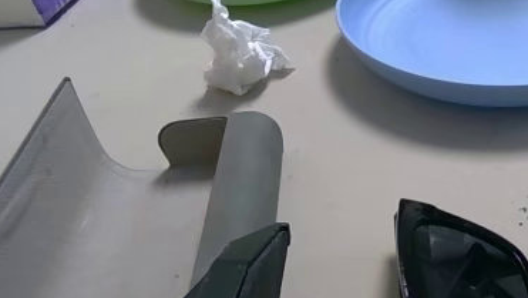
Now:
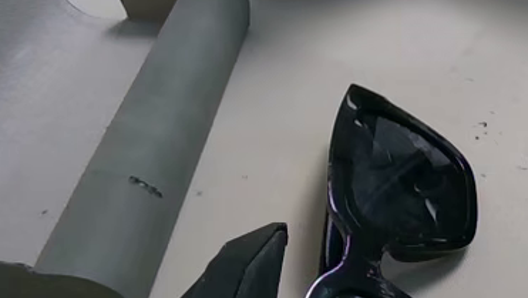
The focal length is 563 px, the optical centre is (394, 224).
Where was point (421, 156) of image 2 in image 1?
[475, 253]
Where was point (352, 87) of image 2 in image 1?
[402, 202]
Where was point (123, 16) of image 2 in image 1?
[165, 165]
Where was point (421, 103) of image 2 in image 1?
[461, 199]
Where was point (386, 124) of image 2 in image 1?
[439, 231]
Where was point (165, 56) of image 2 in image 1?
[224, 203]
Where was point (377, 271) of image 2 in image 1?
out of view
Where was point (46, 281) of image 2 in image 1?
out of view
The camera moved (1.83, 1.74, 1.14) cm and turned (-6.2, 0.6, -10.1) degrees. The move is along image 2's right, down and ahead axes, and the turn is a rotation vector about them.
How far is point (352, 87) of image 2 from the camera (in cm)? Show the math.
Same point in image 1: (402, 202)
Lens distortion: small
With the camera's turn undone = (402, 202) rotated by (6.2, -0.6, 10.1) degrees = (405, 142)
Shift in y = 142 - 87 = 55 px
Pixels from centre = 142 - 224 = -82 px
Depth = (focal length * move down - pixels from centre * move ahead) / shift = (563 * 1.74 - (-82) * 1.14) / 55 = (979.62 - (-93.48)) / 55 = 1073.1 / 55 = 19.5 cm
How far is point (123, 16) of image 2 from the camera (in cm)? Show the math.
Same point in image 1: (165, 165)
Lens distortion: small
With the camera's turn undone = (165, 165) rotated by (6.2, -0.6, 10.1) degrees = (173, 61)
Shift in x = 173 - 123 = 50 px
Pixels from centre = 173 - 394 = -221 px
Depth = (focal length * move right - pixels from centre * move ahead) / shift = (563 * 1.83 - (-221) * 1.14) / 50 = (1030.29 - (-251.94)) / 50 = 1282.23 / 50 = 25.6 cm
